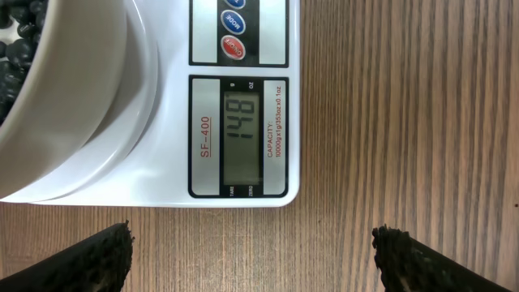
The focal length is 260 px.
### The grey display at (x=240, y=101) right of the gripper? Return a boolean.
False

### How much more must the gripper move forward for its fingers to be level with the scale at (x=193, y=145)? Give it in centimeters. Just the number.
6.0

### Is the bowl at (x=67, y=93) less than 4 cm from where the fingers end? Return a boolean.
False

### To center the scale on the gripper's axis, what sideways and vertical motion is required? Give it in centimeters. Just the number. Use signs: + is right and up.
[-3.6, 0.9]

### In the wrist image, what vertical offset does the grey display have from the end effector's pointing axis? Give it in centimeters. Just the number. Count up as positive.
3.0

